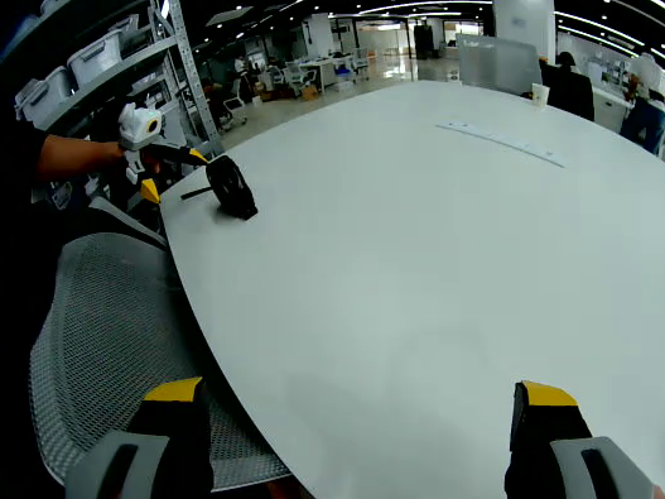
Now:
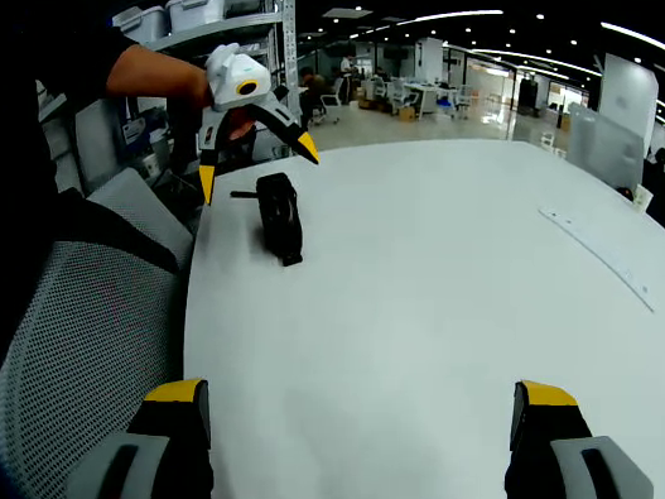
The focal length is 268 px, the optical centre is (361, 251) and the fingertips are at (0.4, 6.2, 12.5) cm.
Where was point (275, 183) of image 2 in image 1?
[221, 163]
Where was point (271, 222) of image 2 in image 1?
[226, 192]
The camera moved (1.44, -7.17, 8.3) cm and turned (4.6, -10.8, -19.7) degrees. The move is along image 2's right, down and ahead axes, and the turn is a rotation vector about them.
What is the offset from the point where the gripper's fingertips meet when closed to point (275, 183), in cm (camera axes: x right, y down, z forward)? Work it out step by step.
Match in image 1: (221, 163)
Lens distortion: too large to triangulate
Depth by eye ≈ 31.8 cm
Right of the camera ≈ -10.8 cm
Down from the camera ≈ -8.5 cm
Offset = (right, down, depth) − fingertips = (-10.8, -8.5, 31.8) − (0.4, 6.2, 12.5) = (-11.2, -14.7, 19.3) cm
Between the fingers? no
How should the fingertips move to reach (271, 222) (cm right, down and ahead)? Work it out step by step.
Match in image 1: (226, 192)
Lens distortion: too large to triangulate
Depth by eye ≈ 31.6 cm
Right of the camera ≈ -11.0 cm
Down from the camera ≈ -3.5 cm
Offset = (right, down, depth) − fingertips = (-11.0, -3.5, 31.6) − (0.4, 6.2, 12.5) = (-11.4, -9.7, 19.1) cm
Between the fingers? no
